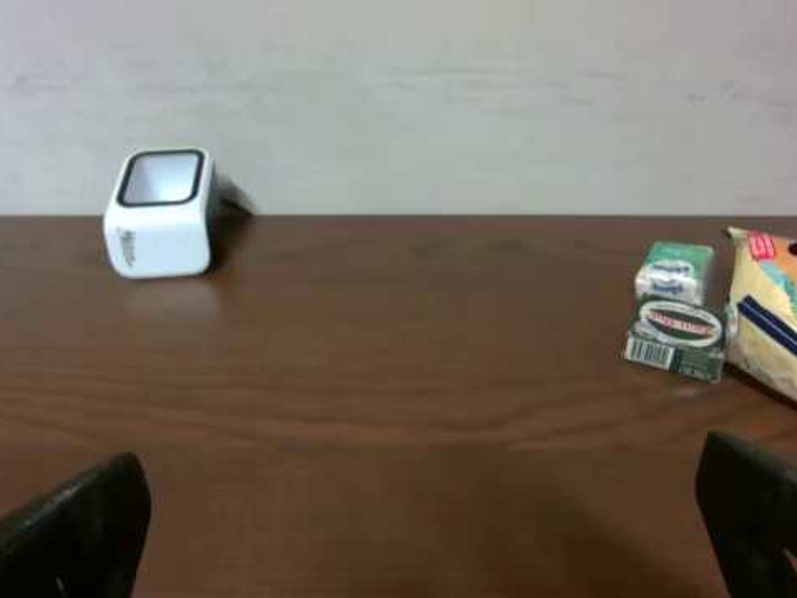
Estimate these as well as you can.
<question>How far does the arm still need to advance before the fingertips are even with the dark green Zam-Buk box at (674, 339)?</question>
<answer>Around 10 in to go.</answer>
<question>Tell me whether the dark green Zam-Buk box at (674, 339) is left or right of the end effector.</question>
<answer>Going by the photo, right.</answer>
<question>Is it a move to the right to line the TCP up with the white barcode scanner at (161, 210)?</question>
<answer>no</answer>
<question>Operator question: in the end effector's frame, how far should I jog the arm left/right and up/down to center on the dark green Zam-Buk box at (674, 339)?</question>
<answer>Shift 7 in to the right and 4 in down.</answer>
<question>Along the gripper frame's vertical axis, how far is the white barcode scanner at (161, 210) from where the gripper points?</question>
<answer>The gripper's vertical error to the white barcode scanner at (161, 210), expressed in its own frame, is 2 in down.</answer>
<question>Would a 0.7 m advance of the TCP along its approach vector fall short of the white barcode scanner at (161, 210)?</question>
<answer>no</answer>
